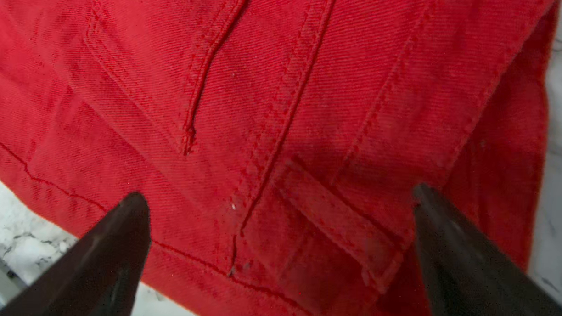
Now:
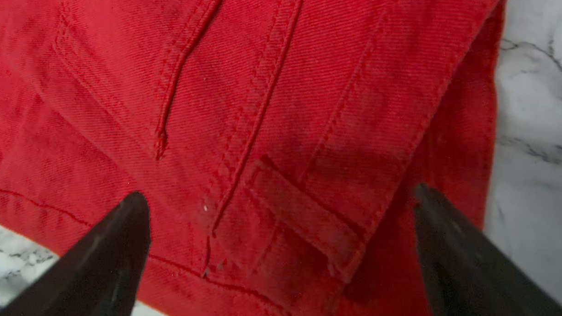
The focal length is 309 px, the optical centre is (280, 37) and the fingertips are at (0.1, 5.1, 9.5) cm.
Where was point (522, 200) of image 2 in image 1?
out of view
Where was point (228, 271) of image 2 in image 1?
[255, 272]
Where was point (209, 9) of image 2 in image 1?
[238, 4]
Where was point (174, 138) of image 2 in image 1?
[202, 134]
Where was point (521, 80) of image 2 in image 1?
out of view
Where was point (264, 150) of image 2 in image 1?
[295, 150]
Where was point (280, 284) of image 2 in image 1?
[309, 289]
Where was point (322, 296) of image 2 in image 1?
[355, 305]
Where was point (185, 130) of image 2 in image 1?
[213, 126]
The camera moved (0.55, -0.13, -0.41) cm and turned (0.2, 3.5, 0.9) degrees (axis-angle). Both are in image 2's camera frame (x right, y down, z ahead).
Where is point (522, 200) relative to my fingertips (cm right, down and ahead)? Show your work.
In image 1: out of view, so can't triangulate
Depth by eye ≈ 12.0 cm
Right of the camera ≈ 9.5 cm
Down from the camera ≈ 5.9 cm
From the fingertips = (right, down, depth) − fingertips = (9.5, 5.9, 12.0) − (0.1, 5.1, 9.5) = (9.4, 0.8, 2.5) cm
Would closing now pinch that exact spot? no
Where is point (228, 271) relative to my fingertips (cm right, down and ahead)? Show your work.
In image 1: (255, 272)
Lens distortion: small
Without the rotation = (255, 272) rotated by (-0.2, -3.5, -0.9) degrees = (240, 276)
Parallax in x = 240 − 228 = 12 px
Pixels from centre = 240 − 280 = -40 px
Depth = (focal length × move right − pixels from centre × move ahead) / parallax = (309 × 0.55 − (-40) × (-0.41)) / 12 = (169.95 − 16.4) / 12 = 153.55 / 12 = 12.8 cm
Right of the camera ≈ -2.1 cm
Down from the camera ≈ 9.1 cm
From the fingertips = (right, down, depth) − fingertips = (-2.1, 9.1, 12.8) − (0.1, 5.1, 9.5) = (-2.2, 4.0, 3.3) cm
Would closing now pinch that exact spot? no
